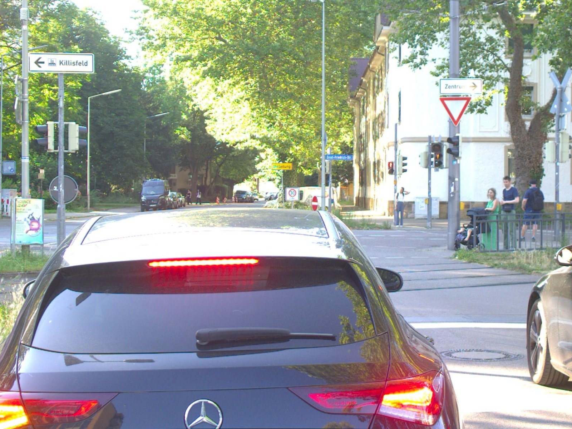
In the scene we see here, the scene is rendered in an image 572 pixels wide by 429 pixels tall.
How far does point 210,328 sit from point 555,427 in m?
4.40

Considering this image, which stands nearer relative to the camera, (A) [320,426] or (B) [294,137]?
(A) [320,426]

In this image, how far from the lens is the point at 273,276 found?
4.06m

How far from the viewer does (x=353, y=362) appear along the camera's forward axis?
154 inches

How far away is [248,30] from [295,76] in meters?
5.78

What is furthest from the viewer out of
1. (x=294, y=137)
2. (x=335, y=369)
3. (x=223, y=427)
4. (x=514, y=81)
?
(x=294, y=137)

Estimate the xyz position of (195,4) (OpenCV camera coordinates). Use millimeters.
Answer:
(-4965, -11357, 66608)

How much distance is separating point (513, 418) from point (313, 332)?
451 centimetres

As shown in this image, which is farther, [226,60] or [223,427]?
[226,60]

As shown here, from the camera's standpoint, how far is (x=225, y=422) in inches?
142

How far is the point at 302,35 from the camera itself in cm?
6306

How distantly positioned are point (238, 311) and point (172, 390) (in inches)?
15.5

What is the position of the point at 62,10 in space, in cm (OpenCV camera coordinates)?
(-1202, -1090, 6557)

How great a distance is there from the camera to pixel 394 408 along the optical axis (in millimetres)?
3726

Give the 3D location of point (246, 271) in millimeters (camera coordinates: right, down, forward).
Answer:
(-132, 186, 4037)

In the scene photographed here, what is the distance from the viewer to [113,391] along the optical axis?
3687 millimetres

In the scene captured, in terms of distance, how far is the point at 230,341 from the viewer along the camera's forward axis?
381cm

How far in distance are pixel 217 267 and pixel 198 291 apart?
0.34ft

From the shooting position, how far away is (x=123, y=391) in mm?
3629

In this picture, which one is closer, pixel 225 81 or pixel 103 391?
pixel 103 391

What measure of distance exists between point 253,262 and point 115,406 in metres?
0.80

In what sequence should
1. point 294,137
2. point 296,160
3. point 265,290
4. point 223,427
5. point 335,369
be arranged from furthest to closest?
point 296,160, point 294,137, point 265,290, point 335,369, point 223,427

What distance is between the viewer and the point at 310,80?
202ft
